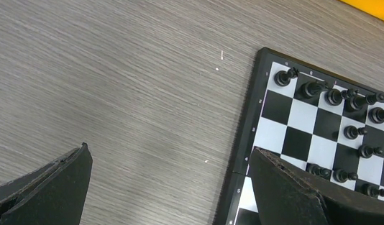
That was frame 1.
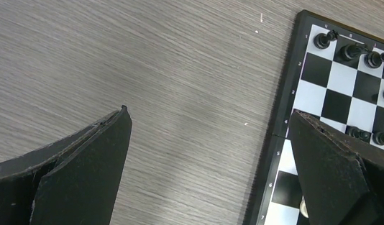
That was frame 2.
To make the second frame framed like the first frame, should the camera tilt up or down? Up.
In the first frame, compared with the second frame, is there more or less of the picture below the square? Less.
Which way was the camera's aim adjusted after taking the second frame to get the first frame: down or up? Up.
